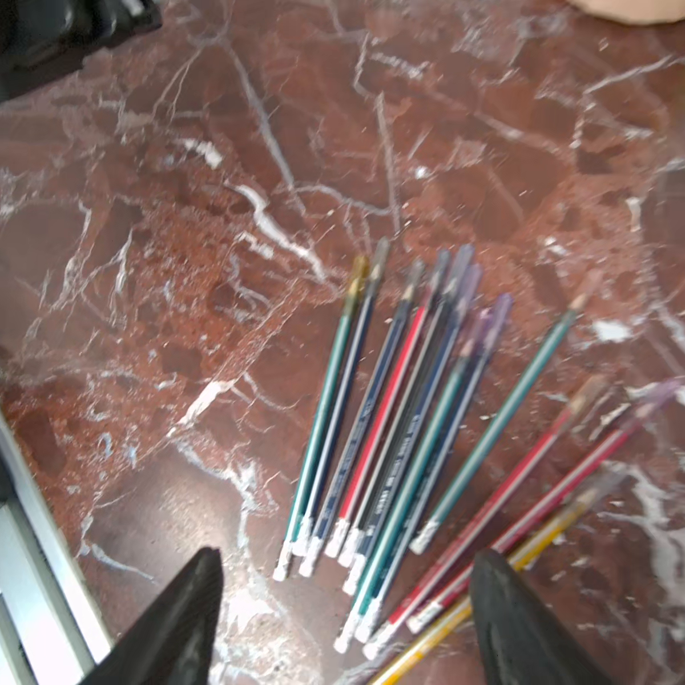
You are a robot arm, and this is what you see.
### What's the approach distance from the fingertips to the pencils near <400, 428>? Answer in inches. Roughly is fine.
5in.

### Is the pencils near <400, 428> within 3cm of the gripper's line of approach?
No.

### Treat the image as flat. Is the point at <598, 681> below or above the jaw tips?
Below.

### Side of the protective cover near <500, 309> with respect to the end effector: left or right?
Right.

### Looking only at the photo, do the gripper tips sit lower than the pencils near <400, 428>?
Yes.

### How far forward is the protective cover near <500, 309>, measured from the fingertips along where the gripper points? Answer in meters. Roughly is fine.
0.17m.

